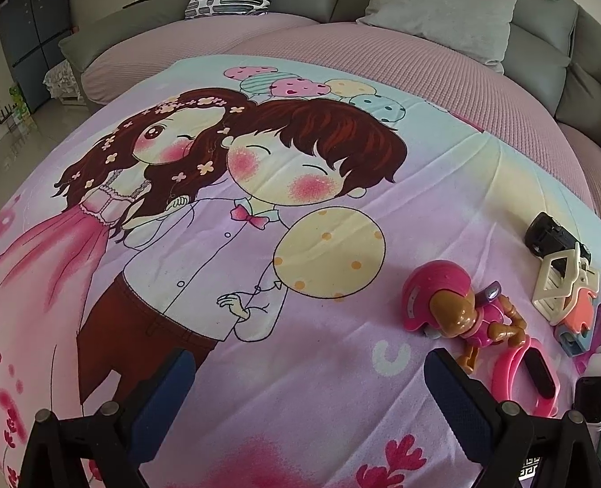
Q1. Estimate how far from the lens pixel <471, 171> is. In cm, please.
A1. 20.1

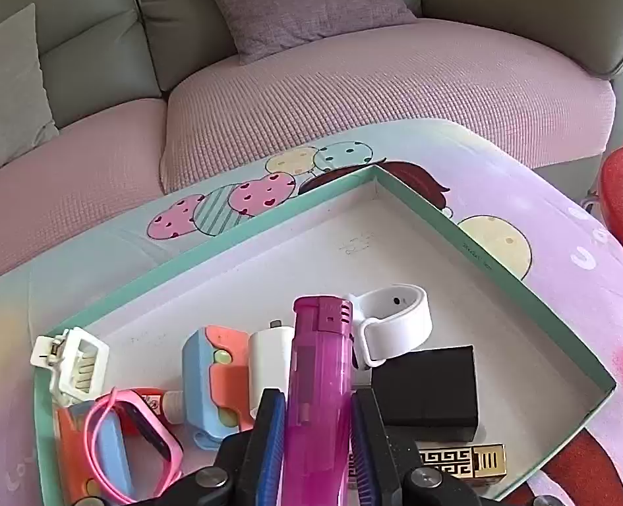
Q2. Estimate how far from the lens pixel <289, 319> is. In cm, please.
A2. 25.0

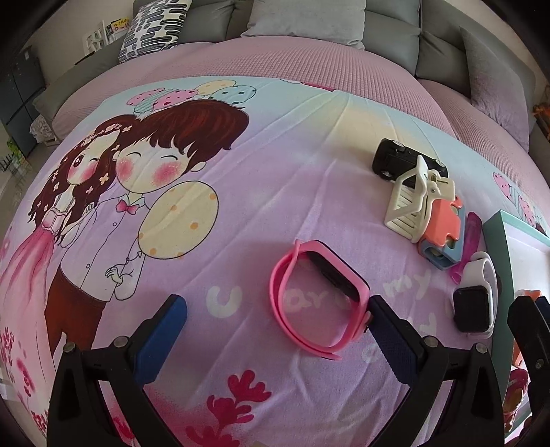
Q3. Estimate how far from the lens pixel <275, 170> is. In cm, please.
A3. 15.4

